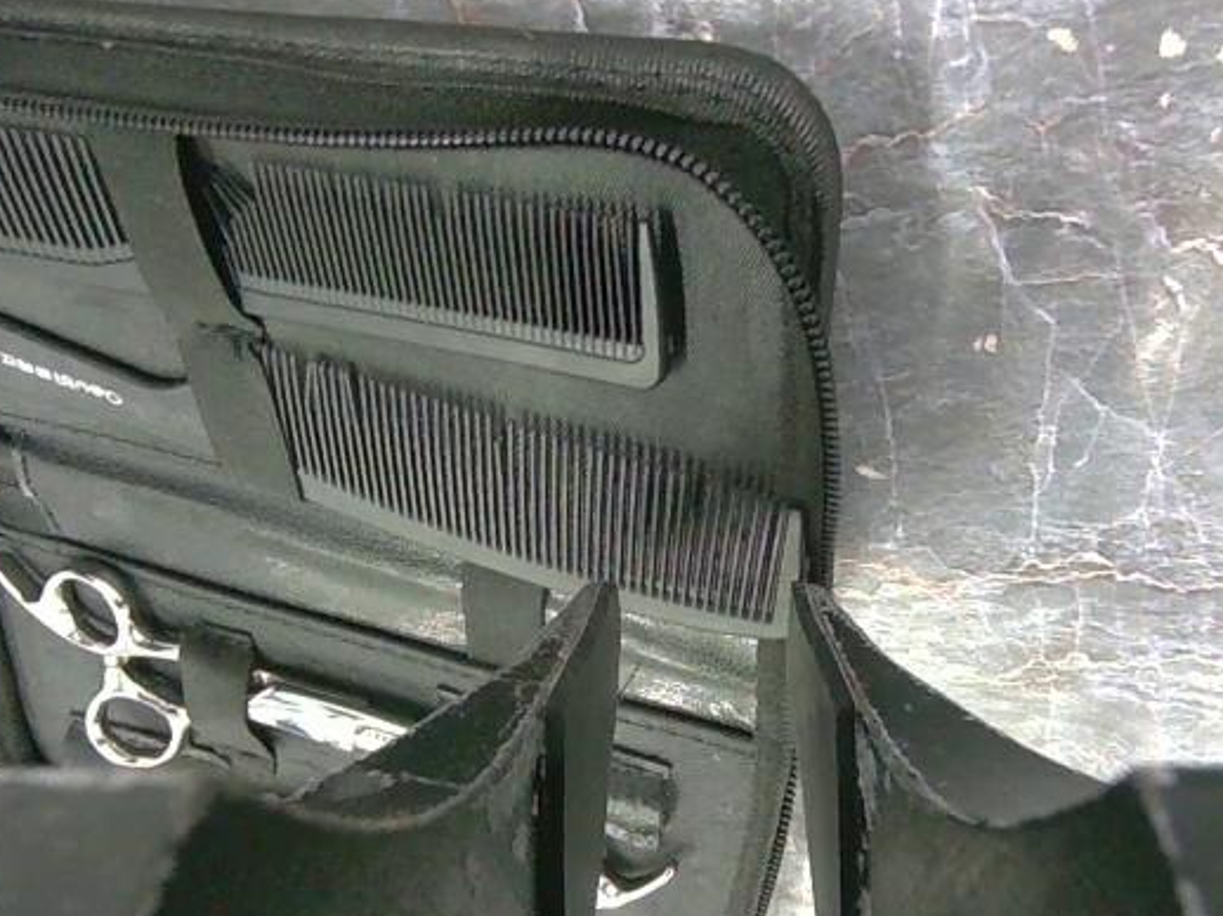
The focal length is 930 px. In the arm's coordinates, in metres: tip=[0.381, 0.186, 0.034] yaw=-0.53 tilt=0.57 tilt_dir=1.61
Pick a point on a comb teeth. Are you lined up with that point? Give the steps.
Comb teeth: at (36, 192)
Going straight down, the gripper lands at: (719, 583)
Error right in the picture ~ -0.131 m
Error up in the picture ~ 0.060 m
Picture right, in the arm's axes = (cos(yaw), sin(yaw)) = (cos(-0.53), sin(-0.53)) = (0.863, -0.506)
Picture up, in the arm's axes = (-sin(yaw), cos(yaw)) = (0.506, 0.863)
Move = error right * picture right + error up * picture up = -0.131 * (0.863, -0.506) + 0.060 * (0.506, 0.863) = (-0.083, 0.118) m
Target = tip + move = (0.381, 0.186) + (-0.083, 0.118) = (0.298, 0.304) m
Length of the move = sqrt((-0.083)**2 + 0.118**2) = 0.144 m
Lined up (within 0.02 m)? 0.144 >= 0.02, so no
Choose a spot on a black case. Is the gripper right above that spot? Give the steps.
Black case: at (381, 334)
Going straight down, the gripper lands at: (719, 583)
Error right in the picture ~ -0.063 m
Error up in the picture ~ 0.038 m
Picture right, in the arm's axes = (cos(yaw), sin(yaw)) = (cos(-0.53), sin(-0.53)) = (0.863, -0.506)
Picture up, in the arm's axes = (-sin(yaw), cos(yaw)) = (0.506, 0.863)
Move = error right * picture right + error up * picture up = -0.063 * (0.863, -0.506) + 0.038 * (0.506, 0.863) = (-0.035, 0.065) m
Target = tip + move = (0.381, 0.186) + (-0.035, 0.065) = (0.346, 0.251) m
Length of the move = sqrt((-0.035)**2 + 0.065**2) = 0.074 m
Lined up (within 0.02 m)? 0.074 >= 0.02, so no
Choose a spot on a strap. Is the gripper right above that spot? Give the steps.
Strap: at (140, 166)
Going straight down, the gripper lands at: (719, 583)
Error right in the picture ~ -0.103 m
Error up in the picture ~ 0.065 m
Picture right, in the arm's axes = (cos(yaw), sin(yaw)) = (cos(-0.53), sin(-0.53)) = (0.863, -0.506)
Picture up, in the arm's axes = (-sin(yaw), cos(yaw)) = (0.506, 0.863)
Move = error right * picture right + error up * picture up = -0.103 * (0.863, -0.506) + 0.065 * (0.506, 0.863) = (-0.056, 0.108) m
Target = tip + move = (0.381, 0.186) + (-0.056, 0.108) = (0.325, 0.294) m
Length of the move = sqrt((-0.056)**2 + 0.108**2) = 0.122 m
Lined up (within 0.02 m)? 0.122 >= 0.02, so no
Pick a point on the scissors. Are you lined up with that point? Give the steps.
Scissors: at (291, 709)
Going straight down, the gripper lands at: (719, 583)
Error right in the picture ~ -0.104 m
Error up in the picture ~ -0.053 m
Picture right, in the arm's axes = (cos(yaw), sin(yaw)) = (cos(-0.53), sin(-0.53)) = (0.863, -0.506)
Picture up, in the arm's axes = (-sin(yaw), cos(yaw)) = (0.506, 0.863)
Move = error right * picture right + error up * picture up = -0.104 * (0.863, -0.506) + (-0.053) * (0.506, 0.863) = (-0.117, 0.007) m
Target = tip + move = (0.381, 0.186) + (-0.117, 0.007) = (0.264, 0.193) m
Length of the move = sqrt((-0.117)**2 + 0.007**2) = 0.117 m
Lined up (within 0.02 m)? 0.117 >= 0.02, so no
